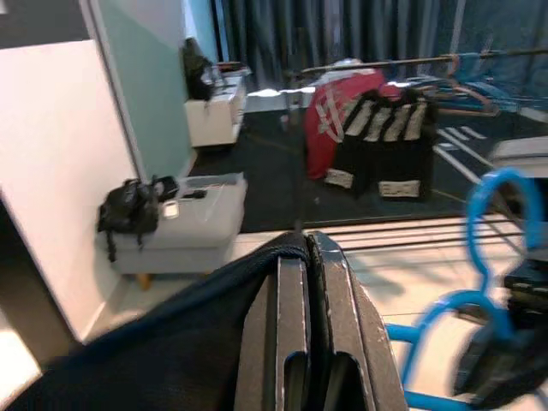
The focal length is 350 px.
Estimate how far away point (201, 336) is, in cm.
9.3
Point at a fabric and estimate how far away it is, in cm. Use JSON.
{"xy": [172, 359], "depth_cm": 9.1}
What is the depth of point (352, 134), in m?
1.202
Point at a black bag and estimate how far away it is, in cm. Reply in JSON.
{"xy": [132, 199], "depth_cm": 112.6}
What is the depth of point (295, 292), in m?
0.077
